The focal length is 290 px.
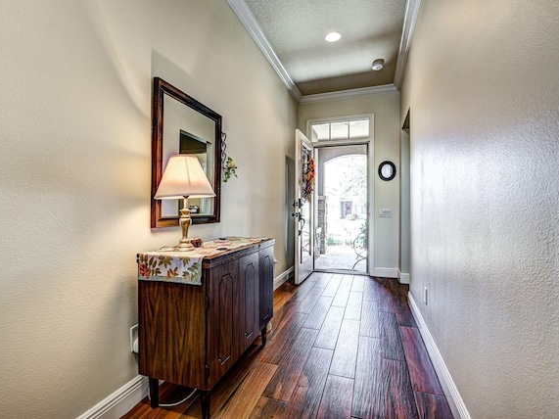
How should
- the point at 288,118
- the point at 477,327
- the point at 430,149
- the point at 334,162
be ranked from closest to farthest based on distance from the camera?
the point at 477,327 → the point at 430,149 → the point at 288,118 → the point at 334,162

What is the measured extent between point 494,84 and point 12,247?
1.84m

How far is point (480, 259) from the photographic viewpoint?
122cm

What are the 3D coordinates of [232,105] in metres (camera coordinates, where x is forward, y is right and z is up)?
(2.70, -0.43, 0.96)

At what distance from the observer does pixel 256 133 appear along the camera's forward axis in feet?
10.6

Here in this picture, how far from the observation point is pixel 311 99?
4.80m

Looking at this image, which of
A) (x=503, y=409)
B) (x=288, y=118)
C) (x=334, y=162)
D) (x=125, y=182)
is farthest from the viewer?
(x=334, y=162)

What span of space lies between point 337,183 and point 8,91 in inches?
304

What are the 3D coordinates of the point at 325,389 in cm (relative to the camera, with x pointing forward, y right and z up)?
(173, 27, -106)

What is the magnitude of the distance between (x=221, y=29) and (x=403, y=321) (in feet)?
10.1

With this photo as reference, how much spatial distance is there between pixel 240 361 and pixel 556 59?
2.15 m

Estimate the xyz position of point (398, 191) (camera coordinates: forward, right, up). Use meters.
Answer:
(4.38, 1.77, 0.27)

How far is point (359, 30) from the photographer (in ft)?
10.1

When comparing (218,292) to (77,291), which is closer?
(77,291)

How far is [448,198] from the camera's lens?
1702mm

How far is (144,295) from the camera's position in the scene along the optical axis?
60.4 inches

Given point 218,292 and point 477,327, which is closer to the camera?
point 477,327

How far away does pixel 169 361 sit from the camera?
1.50 m

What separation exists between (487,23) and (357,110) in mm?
3586

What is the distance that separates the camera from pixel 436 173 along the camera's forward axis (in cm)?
203

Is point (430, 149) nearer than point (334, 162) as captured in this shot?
Yes

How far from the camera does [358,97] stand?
15.1 feet

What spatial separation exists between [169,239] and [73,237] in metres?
0.62
